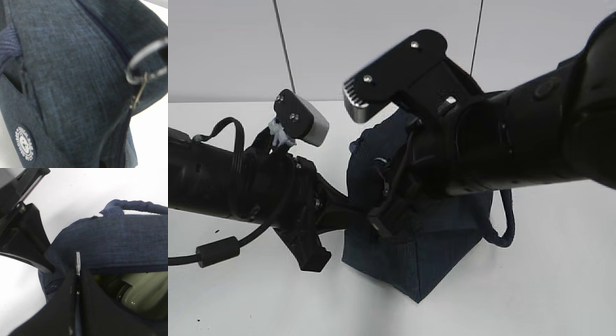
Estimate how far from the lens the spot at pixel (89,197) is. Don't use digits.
sixteen inches
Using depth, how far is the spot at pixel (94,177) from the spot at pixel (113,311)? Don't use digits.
seventeen inches
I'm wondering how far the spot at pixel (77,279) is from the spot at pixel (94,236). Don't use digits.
two inches
